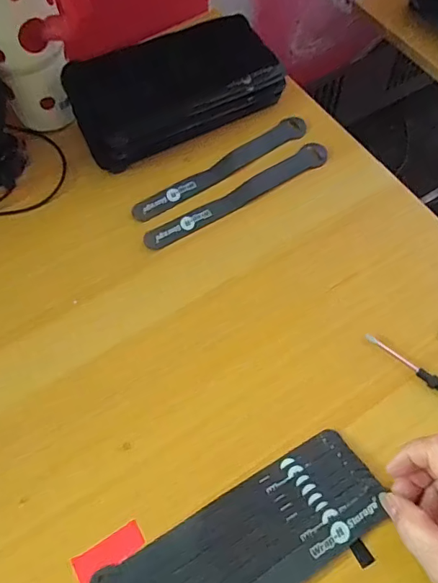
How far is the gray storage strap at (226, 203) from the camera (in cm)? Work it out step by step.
Endpoints: (144, 245), (326, 149)
Real size ≈ 19.4 cm
Size in pixels = √((326 - 144)² + (245 - 149)²) = 206 px
Focal length ≈ 460 px
Depth = focal length × real size / size in pixels = 460 × 19.4 / 206 = 43.3 cm
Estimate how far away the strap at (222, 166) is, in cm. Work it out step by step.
Endpoints: (132, 216), (304, 121)
Real size ≈ 19.0 cm
Size in pixels = √((304 - 132)² + (216 - 121)²) = 196 px
Depth = focal length × real size / size in pixels = 460 × 19.0 / 196 = 44.6 cm
